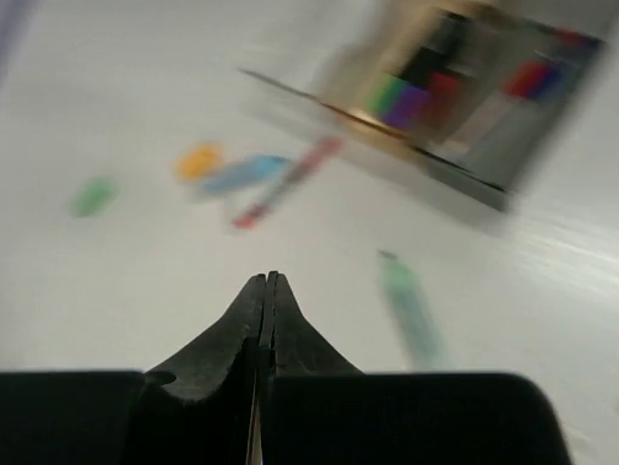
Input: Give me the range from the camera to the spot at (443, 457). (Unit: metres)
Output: Looks like 0.031 m.
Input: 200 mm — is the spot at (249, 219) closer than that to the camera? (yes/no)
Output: no
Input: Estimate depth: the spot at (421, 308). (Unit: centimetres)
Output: Close to 37.1 cm.
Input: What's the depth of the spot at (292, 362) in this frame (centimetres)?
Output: Depth: 8.1 cm.
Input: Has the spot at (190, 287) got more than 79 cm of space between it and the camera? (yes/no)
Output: no
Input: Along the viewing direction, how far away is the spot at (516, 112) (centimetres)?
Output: Roughly 37.9 cm.
